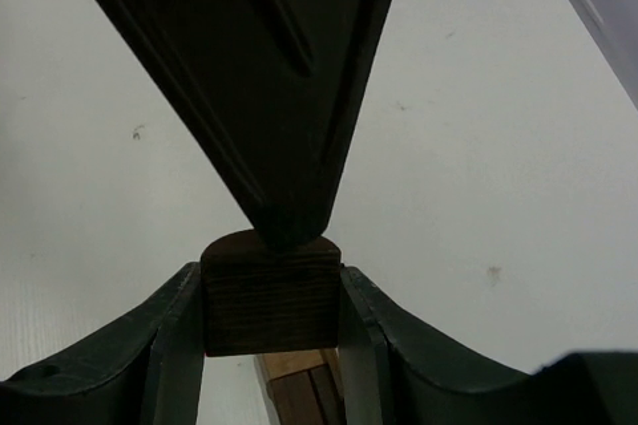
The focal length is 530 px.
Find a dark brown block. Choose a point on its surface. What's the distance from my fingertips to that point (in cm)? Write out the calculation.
Where the fingertips would meet: pixel (270, 275), depth: about 14.9 cm
Dark brown block: pixel (294, 397), depth: about 37.7 cm
Ahead = object depth - fingertip depth = 37.7 - 14.9 = 22.8 cm
Right of the fingertips: about 1.7 cm
Down from the fingertips: about 12.0 cm
Straight-line distance = sqrt(ahead^2 + right^2 + down^2) = sqrt(22.8^2 + 1.7^2 + 12.0^2) = 25.8 cm
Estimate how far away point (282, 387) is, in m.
0.379
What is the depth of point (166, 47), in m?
0.083
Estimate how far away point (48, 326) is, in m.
0.407
